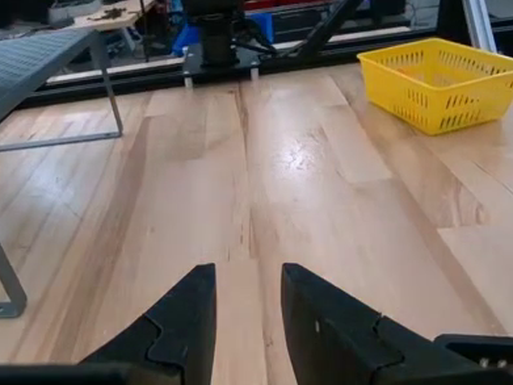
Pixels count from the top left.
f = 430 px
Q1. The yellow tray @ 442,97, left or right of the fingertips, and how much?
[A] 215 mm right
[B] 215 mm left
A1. A

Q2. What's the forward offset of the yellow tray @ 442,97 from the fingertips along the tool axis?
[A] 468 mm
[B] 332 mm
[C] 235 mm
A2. B

